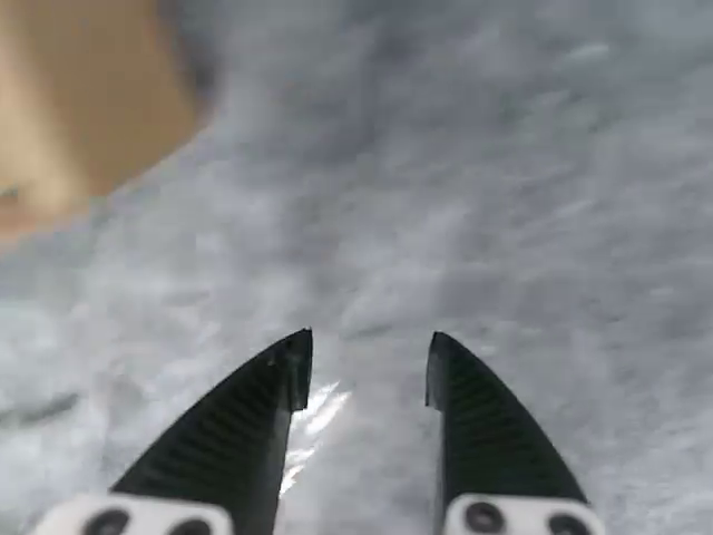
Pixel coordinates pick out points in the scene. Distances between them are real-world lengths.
[request] Can you estimate how far point (237, 137) is from point (677, 113)? Say it as you would aloud.
[reply] Ten centimetres.
[request] which is nearer, point (62, 287) or point (351, 23)
[reply] Point (351, 23).
[request] quick q: point (33, 328) under 23 centimetres from the cam? (Y/N)
[reply] Y.
[request] Estimate the distance between the camera and point (677, 113). Say it as you would aloud.
[reply] Eleven centimetres.
[request] How far is point (351, 23) located from point (676, 421)? Say it as you would aloud.
[reply] Fifteen centimetres.
[request] What is the distance between the camera and point (237, 137)? Say it as you would aloud.
[reply] Twelve centimetres.
[request] Tell me the distance from the viewpoint to point (676, 421). Say it as you would aloud.
[reply] Fifteen centimetres.
